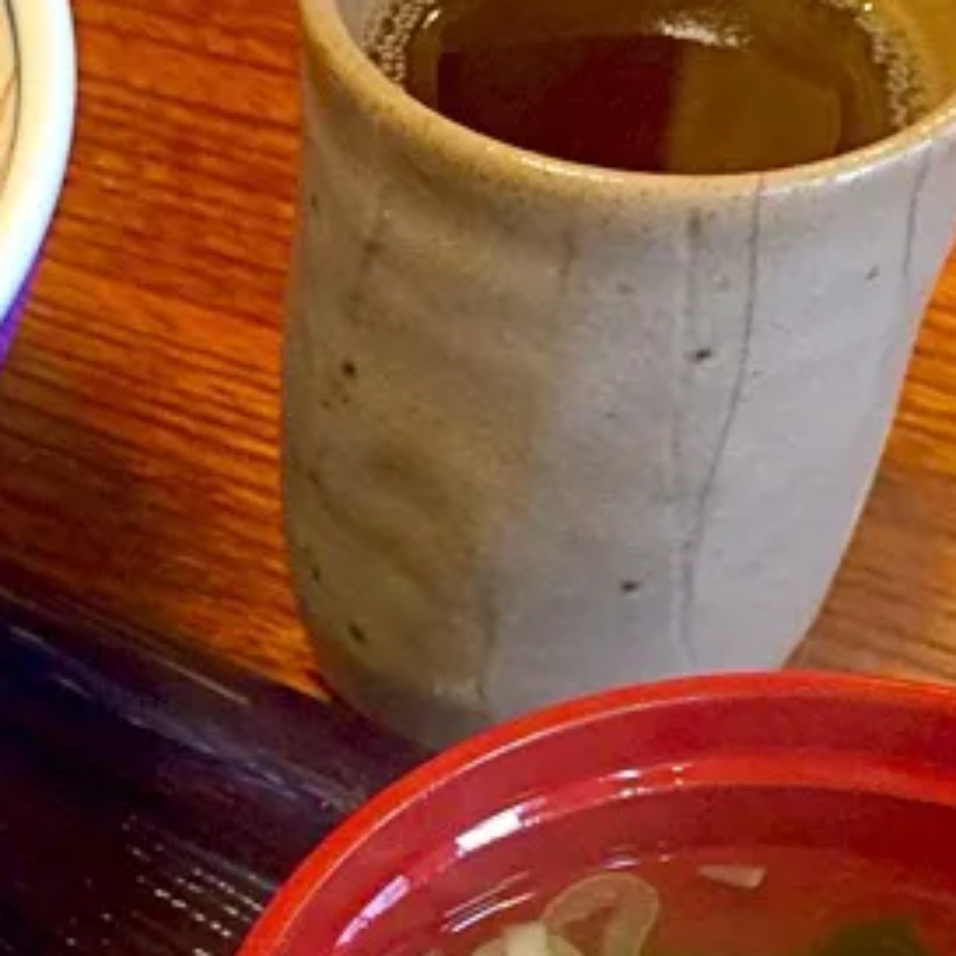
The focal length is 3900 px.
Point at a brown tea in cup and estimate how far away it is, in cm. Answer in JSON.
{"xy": [649, 43], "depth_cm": 41.0}
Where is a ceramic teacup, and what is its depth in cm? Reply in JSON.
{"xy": [600, 299], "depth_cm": 37.5}
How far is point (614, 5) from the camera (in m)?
0.413
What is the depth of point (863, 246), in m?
0.373
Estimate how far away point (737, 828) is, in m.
0.374
